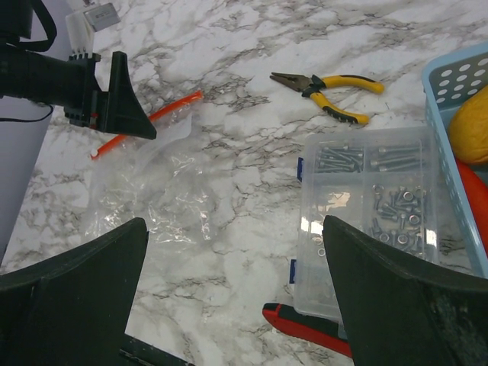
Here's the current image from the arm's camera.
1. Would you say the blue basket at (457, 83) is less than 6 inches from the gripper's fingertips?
No
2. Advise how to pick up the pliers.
Grasp them by the yellow handles.
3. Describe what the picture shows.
A marble-patterned surface holds yellow-handled pliers, a clear plastic case of screws, a clear plastic bag with a red strip along its top, and a blue bin at the right, with dark gripper fingers in the foreground and another black gripper at the upper left.
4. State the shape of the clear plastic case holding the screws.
Rectangular, with rounded corners.
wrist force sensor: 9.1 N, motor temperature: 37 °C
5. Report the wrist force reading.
9.1 N
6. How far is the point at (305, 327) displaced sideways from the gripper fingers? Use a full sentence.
I need to move sideways to line up with the point at (305, 327), and the move is 2.7 inches right.
